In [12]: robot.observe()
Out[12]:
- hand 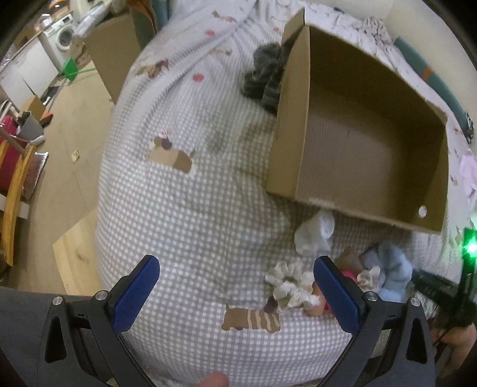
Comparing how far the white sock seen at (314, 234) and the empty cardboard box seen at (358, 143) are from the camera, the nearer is the white sock.
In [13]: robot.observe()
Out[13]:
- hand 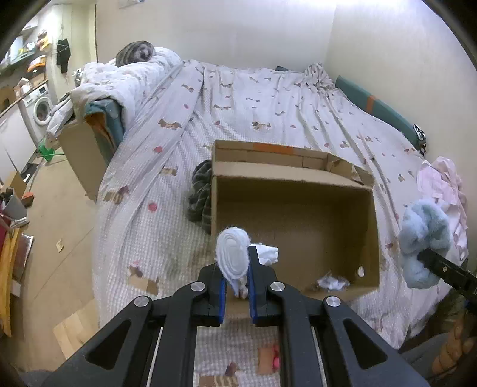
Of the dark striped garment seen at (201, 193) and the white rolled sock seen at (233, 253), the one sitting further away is the dark striped garment.
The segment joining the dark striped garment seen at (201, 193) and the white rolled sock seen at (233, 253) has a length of 27.1 centimetres.
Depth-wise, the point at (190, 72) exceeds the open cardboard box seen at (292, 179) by 49.9 centimetres.
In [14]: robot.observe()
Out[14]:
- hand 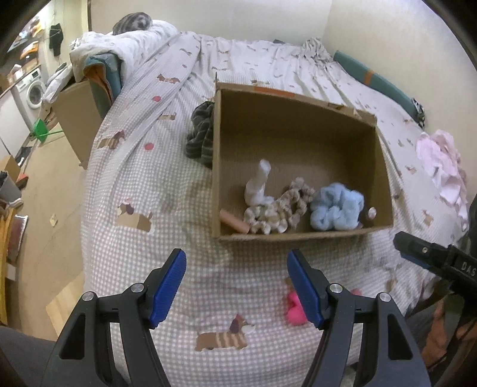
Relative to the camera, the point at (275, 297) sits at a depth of 21.9 centimetres.
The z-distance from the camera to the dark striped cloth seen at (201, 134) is 31.0 centimetres.
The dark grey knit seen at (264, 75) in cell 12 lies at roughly 22.4 centimetres from the camera.
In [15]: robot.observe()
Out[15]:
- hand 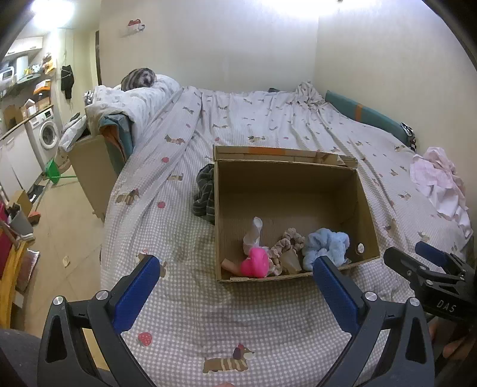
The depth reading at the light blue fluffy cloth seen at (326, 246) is 29.7 centimetres.
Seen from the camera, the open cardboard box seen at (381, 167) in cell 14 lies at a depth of 24.2 centimetres.
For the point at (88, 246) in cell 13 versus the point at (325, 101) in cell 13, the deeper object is the point at (325, 101) in cell 13.
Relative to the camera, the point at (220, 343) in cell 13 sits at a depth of 22.2 centimetres.
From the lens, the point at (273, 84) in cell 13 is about 103.9 centimetres away.
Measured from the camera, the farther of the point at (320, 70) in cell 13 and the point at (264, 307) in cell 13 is the point at (320, 70) in cell 13.
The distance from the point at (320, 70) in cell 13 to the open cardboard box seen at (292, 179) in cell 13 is 159.8 centimetres.
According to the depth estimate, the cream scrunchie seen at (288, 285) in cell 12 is 16.4 centimetres from the camera.
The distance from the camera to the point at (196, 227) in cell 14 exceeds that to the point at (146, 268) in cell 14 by 4.5 centimetres.
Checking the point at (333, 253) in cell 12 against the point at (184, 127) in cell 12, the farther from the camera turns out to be the point at (184, 127) in cell 12.
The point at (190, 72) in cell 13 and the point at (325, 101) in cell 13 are 87.0 centimetres apart.
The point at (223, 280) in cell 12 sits 17.7 centimetres from the camera.
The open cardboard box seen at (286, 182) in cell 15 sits 35.2 centimetres from the camera.
